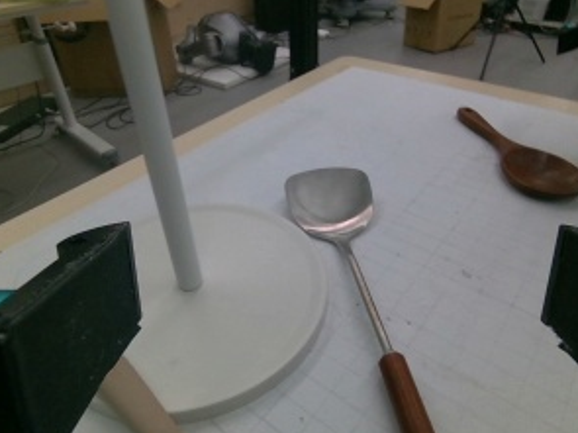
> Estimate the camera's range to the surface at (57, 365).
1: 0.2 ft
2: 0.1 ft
1
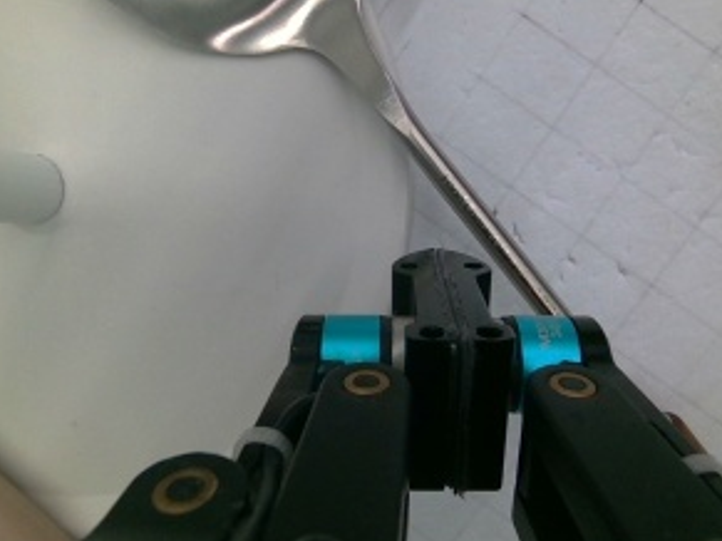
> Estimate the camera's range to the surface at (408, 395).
0.2 ft
